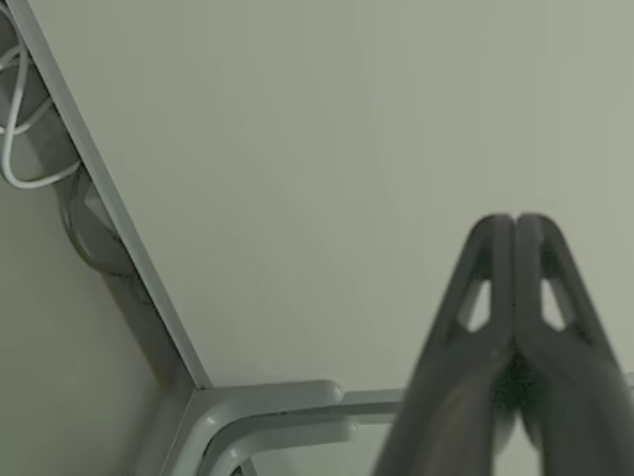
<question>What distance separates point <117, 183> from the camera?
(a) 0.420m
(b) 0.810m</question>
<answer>b</answer>
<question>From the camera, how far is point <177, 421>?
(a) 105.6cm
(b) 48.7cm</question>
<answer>a</answer>
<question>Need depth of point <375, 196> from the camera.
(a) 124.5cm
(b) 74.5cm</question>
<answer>b</answer>
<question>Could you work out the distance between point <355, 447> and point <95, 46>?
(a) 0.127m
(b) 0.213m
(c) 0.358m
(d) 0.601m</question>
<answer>d</answer>
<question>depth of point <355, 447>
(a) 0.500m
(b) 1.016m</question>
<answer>b</answer>
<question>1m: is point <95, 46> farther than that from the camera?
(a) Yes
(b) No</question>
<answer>b</answer>
